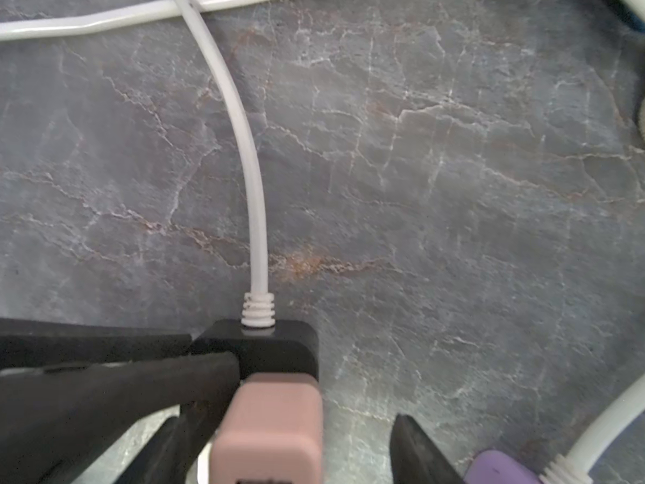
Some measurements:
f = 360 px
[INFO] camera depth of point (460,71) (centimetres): 16.3
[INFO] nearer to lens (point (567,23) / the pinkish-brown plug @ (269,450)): pinkish-brown plug @ (269,450)
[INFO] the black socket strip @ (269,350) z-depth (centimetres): 12.7
